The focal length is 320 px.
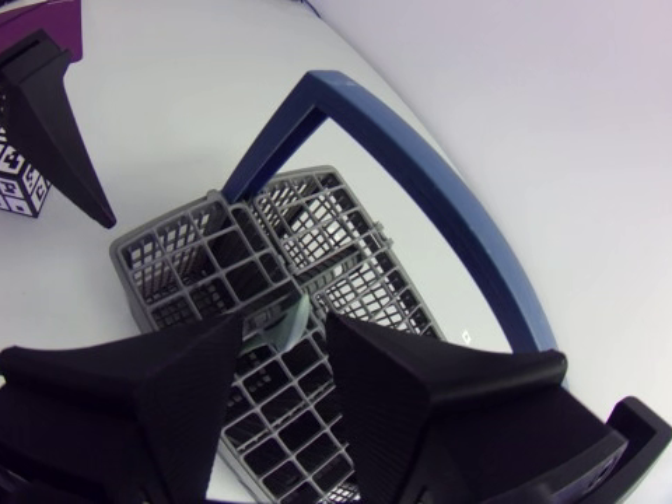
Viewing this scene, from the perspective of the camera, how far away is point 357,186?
1.315ft

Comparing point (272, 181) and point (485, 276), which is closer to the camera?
point (485, 276)

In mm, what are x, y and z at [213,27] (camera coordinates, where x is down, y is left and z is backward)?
(-375, 190, -403)

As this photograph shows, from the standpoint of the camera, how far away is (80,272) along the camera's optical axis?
0.191 meters

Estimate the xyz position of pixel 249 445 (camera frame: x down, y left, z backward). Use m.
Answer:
(0.086, 0.034, -0.117)

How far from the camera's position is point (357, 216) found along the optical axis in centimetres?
20.5

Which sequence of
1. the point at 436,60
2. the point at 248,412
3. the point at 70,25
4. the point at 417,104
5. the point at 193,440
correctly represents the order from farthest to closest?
the point at 417,104 > the point at 436,60 > the point at 70,25 > the point at 248,412 > the point at 193,440

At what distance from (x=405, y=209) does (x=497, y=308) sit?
36.2cm

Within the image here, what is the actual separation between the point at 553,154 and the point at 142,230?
0.600m

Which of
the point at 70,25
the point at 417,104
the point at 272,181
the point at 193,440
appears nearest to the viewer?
the point at 193,440

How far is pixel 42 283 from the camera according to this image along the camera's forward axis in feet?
0.553

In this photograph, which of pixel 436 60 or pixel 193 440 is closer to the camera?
pixel 193 440

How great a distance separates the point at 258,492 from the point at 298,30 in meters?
0.702

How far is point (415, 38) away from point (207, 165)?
1.646 feet

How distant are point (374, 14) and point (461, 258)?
68.4 cm

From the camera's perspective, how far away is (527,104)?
44.4 centimetres

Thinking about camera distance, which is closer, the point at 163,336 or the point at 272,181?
the point at 163,336

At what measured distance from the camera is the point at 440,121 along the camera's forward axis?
0.574 m

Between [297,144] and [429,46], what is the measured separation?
0.566 m

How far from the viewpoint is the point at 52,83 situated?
7.4cm

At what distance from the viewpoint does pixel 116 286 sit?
206 millimetres

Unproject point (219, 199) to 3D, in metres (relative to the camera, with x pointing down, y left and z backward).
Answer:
(-0.026, 0.058, -0.150)

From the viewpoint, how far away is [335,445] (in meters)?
0.135
